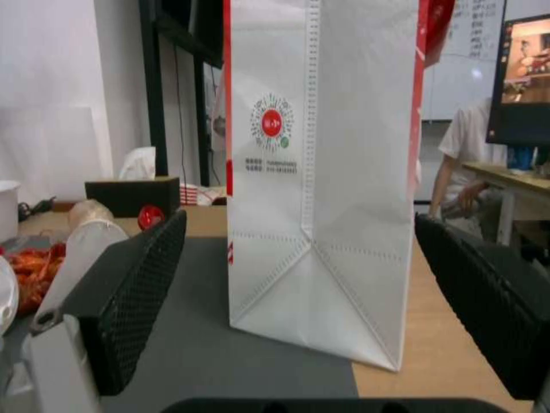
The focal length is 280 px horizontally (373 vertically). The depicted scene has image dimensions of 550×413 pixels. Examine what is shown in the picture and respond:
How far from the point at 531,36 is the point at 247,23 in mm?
1239

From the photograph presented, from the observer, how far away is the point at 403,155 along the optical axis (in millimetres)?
241

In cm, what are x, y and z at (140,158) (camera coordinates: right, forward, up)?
(-37.7, 77.0, 10.6)

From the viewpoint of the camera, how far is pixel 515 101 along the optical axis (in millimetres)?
1032

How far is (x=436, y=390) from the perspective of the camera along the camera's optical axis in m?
0.250

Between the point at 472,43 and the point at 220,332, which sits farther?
the point at 472,43

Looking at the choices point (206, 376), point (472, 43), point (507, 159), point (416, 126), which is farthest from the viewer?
point (472, 43)

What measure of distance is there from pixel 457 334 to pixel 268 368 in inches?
8.49

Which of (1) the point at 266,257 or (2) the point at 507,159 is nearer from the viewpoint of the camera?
(1) the point at 266,257

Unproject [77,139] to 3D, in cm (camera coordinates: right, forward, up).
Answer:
(-57.2, 79.2, 15.2)

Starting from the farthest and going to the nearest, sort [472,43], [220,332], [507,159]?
1. [472,43]
2. [507,159]
3. [220,332]

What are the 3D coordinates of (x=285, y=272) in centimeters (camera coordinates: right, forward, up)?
(1.0, 30.4, -5.2)

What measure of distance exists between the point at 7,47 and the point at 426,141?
298.4 cm

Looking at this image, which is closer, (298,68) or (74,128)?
(298,68)

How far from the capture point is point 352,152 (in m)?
0.260

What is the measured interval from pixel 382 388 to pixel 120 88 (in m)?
0.932

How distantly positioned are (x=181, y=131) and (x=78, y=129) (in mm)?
453

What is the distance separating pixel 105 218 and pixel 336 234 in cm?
51.4

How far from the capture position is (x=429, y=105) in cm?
240.5

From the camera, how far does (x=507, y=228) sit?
1096 millimetres

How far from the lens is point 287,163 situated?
0.286 meters

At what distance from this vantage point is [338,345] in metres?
0.292

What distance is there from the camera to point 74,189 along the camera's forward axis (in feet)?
2.699
